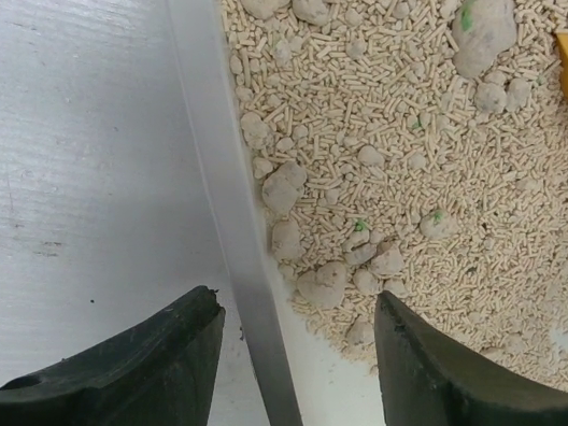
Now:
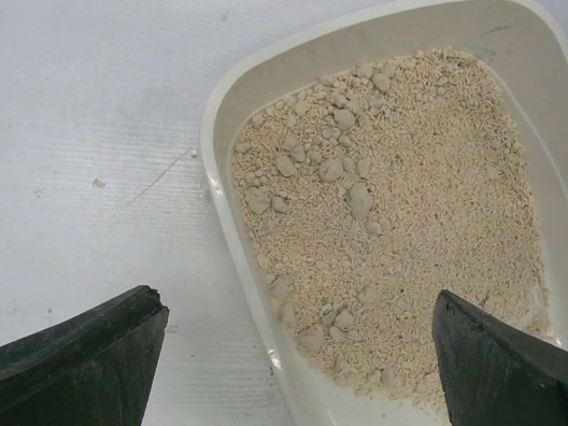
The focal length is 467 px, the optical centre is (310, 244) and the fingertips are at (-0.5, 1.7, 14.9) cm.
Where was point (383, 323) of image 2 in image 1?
[448, 273]
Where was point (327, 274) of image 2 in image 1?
[377, 176]
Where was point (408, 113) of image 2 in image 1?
out of view
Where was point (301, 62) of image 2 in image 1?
out of view
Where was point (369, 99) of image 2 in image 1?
out of view
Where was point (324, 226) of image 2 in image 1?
[395, 75]
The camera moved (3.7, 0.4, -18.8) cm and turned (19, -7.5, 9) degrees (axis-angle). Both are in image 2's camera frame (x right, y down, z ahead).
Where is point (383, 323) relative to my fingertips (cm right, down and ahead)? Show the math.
In image 1: (448, 273)
Lens distortion: small
Corrected for the turn = (448, 273) rotated by (-19, 7.5, -9) degrees = (548, 412)
Parallax in x = 548 - 383 = 165 px
Pixels from centre = 548 - 310 = 238 px
Depth = (focal length * move right - pixels from centre * move ahead) / parallax = (467 * 3.7 - 238 * (-18.8)) / 165 = (1727.9 - (-4474.4)) / 165 = 6202.3 / 165 = 37.6 cm
Right of the camera = (x - centre x) * depth / focal length = (383 - 310) * 37.6 / 467 = 5.9 cm
Down from the camera = (y - centre y) * depth / focal length = (323 - 244) * 37.6 / 467 = 6.4 cm
Offset = (right, down, depth) - fingertips = (5.9, 6.4, 37.6) - (-0.5, 1.7, 14.9) = (6.4, 4.7, 22.7) cm
Between the fingers? no
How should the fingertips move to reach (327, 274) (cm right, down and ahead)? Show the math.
In image 1: (377, 176)
Lens distortion: small
Corrected for the turn = (377, 176) rotated by (-19, 7.5, -9) degrees = (442, 317)
Parallax in x = 442 - 327 = 115 px
Pixels from centre = 442 - 310 = 132 px
Depth = (focal length * move right - pixels from centre * move ahead) / parallax = (467 * 3.7 - 132 * (-18.8)) / 115 = (1727.9 - (-2481.6)) / 115 = 4209.5 / 115 = 36.6 cm
Right of the camera = (x - centre x) * depth / focal length = (327 - 310) * 36.6 / 467 = 1.3 cm
Down from the camera = (y - centre y) * depth / focal length = (274 - 244) * 36.6 / 467 = 2.4 cm
Offset = (right, down, depth) - fingertips = (1.3, 2.4, 36.6) - (-0.5, 1.7, 14.9) = (1.8, 0.7, 21.7) cm
Between the fingers? no
